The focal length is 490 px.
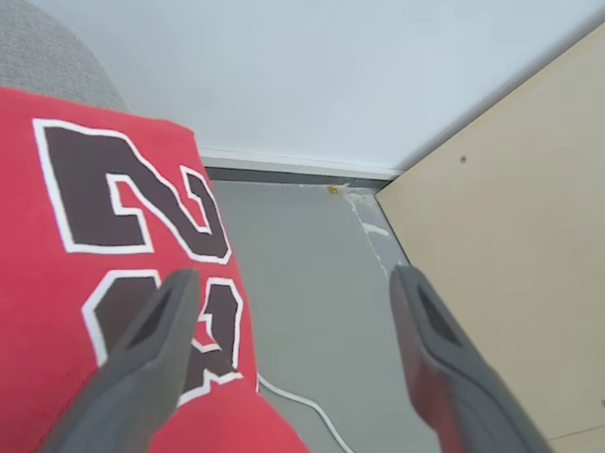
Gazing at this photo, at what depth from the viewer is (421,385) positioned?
0.09 m

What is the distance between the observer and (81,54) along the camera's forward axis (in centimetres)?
28.8

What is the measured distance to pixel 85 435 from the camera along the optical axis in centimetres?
6.6

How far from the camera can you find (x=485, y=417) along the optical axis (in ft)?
0.23

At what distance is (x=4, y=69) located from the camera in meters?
0.24

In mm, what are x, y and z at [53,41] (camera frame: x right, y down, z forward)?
(-139, -103, 277)

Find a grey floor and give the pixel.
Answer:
(320,289)

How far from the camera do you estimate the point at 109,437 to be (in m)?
0.07

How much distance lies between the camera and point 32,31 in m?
0.27

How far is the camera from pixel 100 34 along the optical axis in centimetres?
45.0

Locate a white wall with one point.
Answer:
(320, 7)
